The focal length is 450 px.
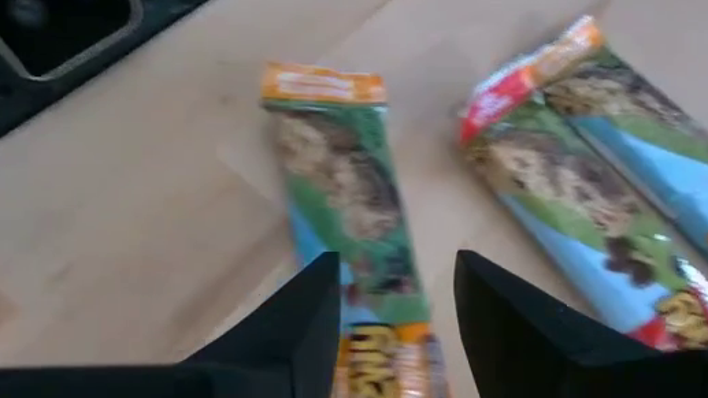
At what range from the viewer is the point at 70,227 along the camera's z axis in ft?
0.44

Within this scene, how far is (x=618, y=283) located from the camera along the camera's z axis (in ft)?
0.43

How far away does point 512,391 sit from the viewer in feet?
0.24

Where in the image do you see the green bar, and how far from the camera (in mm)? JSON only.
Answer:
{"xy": [351, 212], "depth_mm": 129}

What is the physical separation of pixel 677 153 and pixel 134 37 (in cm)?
19.7

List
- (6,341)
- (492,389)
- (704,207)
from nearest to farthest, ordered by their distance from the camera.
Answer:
(492,389), (6,341), (704,207)

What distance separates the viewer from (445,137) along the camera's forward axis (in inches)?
6.43

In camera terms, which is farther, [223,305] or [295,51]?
[295,51]

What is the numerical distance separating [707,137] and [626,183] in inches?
1.22

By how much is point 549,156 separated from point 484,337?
0.270 feet

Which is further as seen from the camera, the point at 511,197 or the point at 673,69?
the point at 673,69

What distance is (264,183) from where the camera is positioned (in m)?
0.15

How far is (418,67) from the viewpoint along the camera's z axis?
0.577ft

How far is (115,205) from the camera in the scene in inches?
5.43

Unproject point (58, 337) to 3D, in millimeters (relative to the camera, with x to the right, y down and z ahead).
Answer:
(-81, 38, 121)

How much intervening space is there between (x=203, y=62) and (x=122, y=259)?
0.08 metres

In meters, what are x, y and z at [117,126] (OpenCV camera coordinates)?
(-0.080, -0.025, 0.149)

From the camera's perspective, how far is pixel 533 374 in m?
0.07
